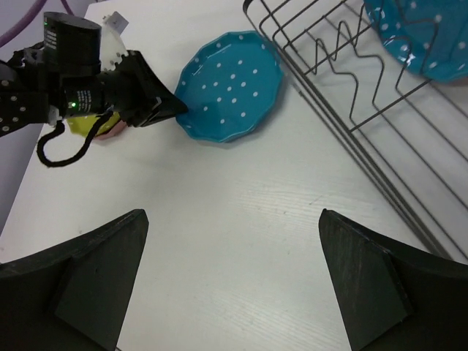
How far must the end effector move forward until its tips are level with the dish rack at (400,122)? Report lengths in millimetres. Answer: The dish rack at (400,122) is 190 mm ahead.
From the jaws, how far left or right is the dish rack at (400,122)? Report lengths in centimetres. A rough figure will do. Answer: Best guess: 20 cm to the right.
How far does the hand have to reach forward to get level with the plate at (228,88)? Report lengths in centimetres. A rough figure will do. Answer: Close to 33 cm.
